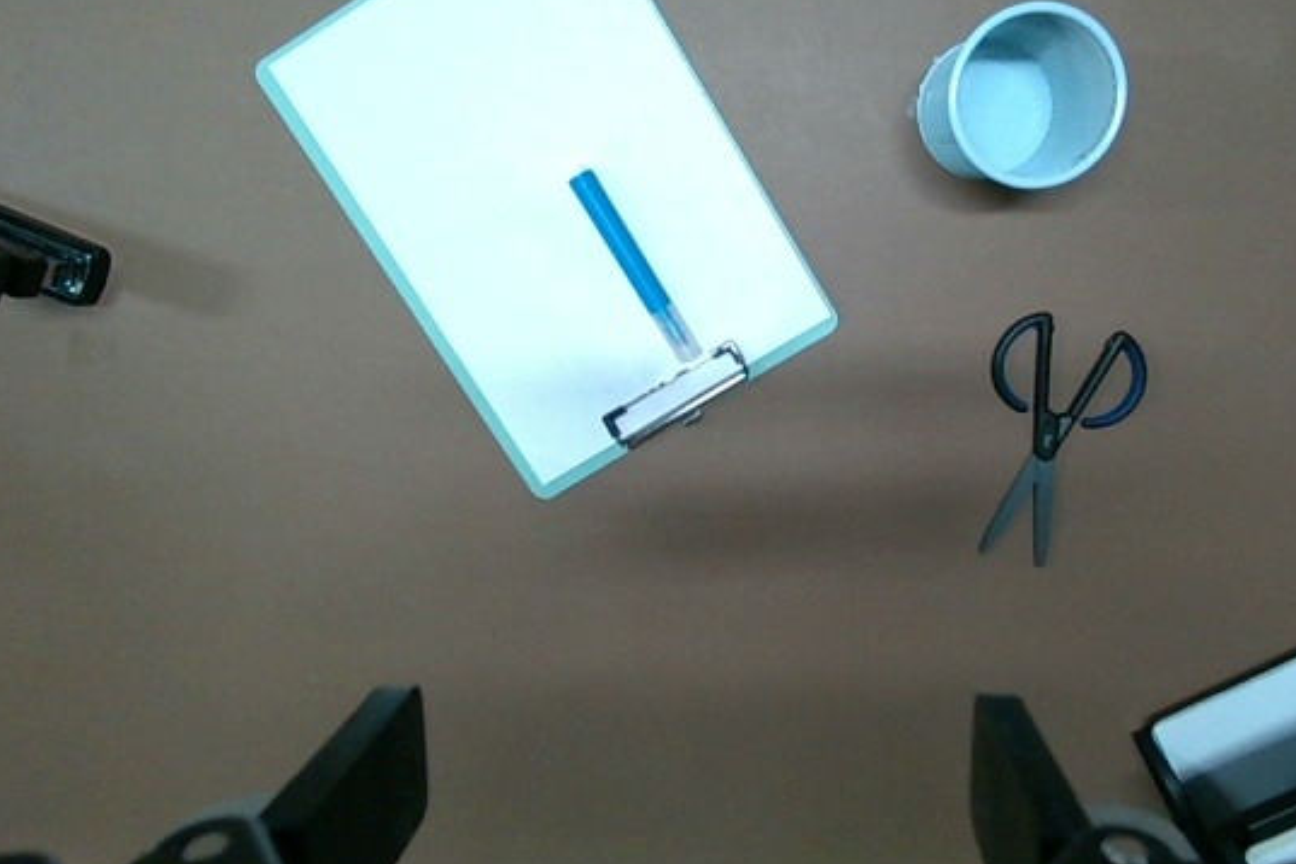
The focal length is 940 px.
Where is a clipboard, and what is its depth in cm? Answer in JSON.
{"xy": [512, 61], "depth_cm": 54.6}
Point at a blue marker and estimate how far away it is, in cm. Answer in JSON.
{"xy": [582, 182], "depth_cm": 54.5}
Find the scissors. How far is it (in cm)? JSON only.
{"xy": [1048, 428], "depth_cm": 59.0}
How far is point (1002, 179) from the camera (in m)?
0.471
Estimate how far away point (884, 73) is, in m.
0.552
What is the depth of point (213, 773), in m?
0.624
